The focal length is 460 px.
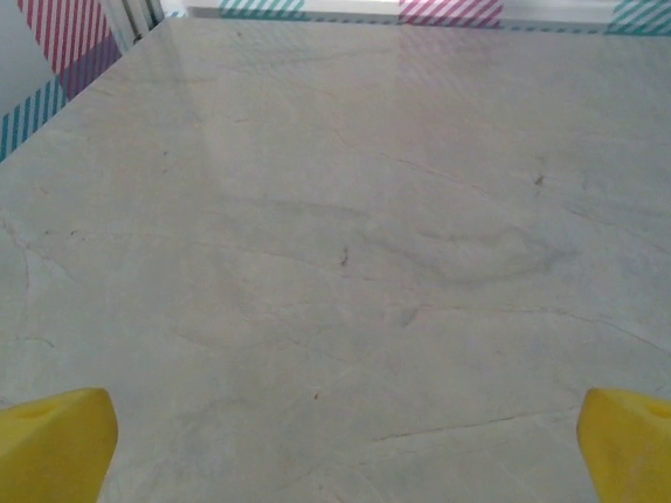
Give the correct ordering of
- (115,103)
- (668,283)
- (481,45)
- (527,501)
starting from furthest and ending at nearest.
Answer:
(481,45) > (115,103) > (668,283) > (527,501)

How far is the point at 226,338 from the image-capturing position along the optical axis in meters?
0.186

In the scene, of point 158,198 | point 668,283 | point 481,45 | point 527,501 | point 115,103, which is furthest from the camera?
point 481,45

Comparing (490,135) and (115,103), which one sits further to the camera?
(115,103)

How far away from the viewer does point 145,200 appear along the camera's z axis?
0.246 metres

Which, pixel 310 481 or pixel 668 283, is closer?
pixel 310 481

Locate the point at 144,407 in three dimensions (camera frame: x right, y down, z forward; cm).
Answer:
(-7.0, 5.7, 16.8)

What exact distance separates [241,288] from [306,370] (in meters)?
0.050

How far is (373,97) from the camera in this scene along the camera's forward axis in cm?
30.4

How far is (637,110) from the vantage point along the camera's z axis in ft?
0.915

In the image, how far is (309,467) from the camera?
151mm

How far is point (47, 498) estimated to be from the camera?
0.075m

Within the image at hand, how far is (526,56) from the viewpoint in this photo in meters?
0.333

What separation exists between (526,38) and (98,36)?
1.233ft

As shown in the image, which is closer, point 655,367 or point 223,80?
point 655,367

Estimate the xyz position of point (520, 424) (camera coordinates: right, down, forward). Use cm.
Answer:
(6.4, 5.9, 15.6)

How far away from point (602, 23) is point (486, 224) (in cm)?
27.3

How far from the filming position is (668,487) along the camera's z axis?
0.228ft

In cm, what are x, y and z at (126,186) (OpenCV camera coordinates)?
(-11.6, -3.6, 25.5)

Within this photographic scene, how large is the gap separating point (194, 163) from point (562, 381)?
216 mm

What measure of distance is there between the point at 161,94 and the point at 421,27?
215 mm

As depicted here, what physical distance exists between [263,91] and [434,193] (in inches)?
5.98

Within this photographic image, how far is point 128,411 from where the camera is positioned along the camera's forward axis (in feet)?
0.551
